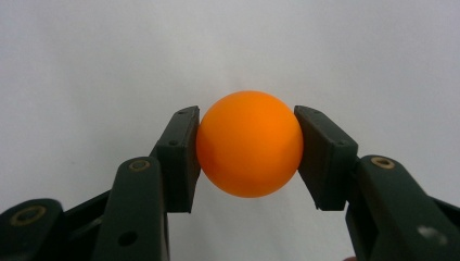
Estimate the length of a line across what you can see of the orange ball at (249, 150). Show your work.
Actual size ≈ 4.2 cm
Edges: (249, 91), (249, 197)
Size in the image = 197 - 91 = 106 px
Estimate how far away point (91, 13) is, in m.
0.148
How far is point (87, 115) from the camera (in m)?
0.150
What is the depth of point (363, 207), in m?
0.069
